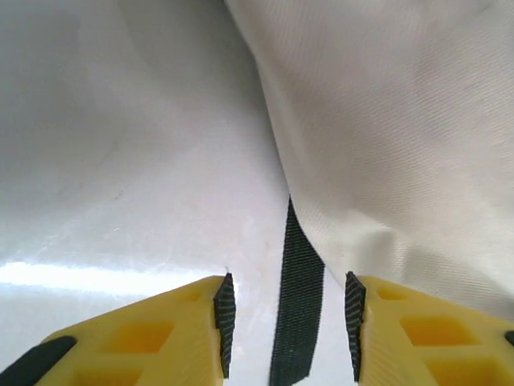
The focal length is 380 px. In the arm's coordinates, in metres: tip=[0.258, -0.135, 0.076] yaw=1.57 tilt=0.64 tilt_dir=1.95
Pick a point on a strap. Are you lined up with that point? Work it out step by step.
Strap: at (302, 255)
Where the gripper would land if it went straight down: (198, 213)
Offset right in the picture ≈ 0.048 m
Offset up in the picture ≈ -0.033 m
Picture right, in the arm's axes = (cos(yaw), sin(yaw)) = (cos(1.57), sin(1.57)) = (0.001, 1.000)
Picture up, in the arm's axes = (-sin(yaw), cos(yaw)) = (-1.000, 0.001)
Move = offset right × picture right + offset up × picture up = 0.048 × (0.001, 1.000) + (-0.033) × (-1.000, 0.001) = (0.033, 0.048) m
Target = tip + move = (0.258, -0.135) + (0.033, 0.048) = (0.291, -0.087) m
Length of the move = √(0.033² + 0.048²) = 0.058 m
Lined up (within 0.02 m)? 0.058 ≥ 0.02, so no
